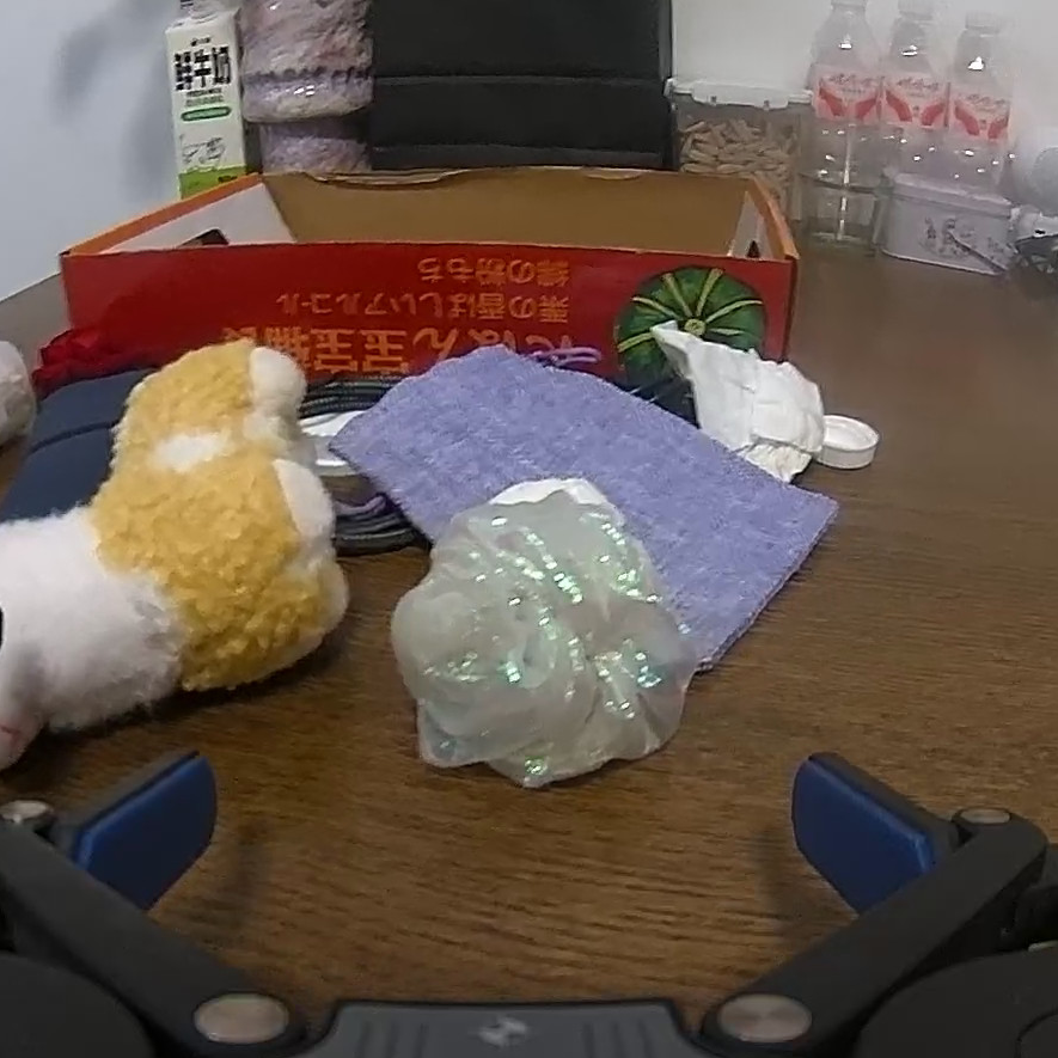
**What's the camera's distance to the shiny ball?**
Maybe 17.8 cm.

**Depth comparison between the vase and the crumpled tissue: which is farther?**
The vase is further away.

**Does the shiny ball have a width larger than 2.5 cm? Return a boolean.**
True

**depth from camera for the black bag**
The camera is 65.6 cm from the black bag.

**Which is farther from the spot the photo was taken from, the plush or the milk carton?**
It's the milk carton.

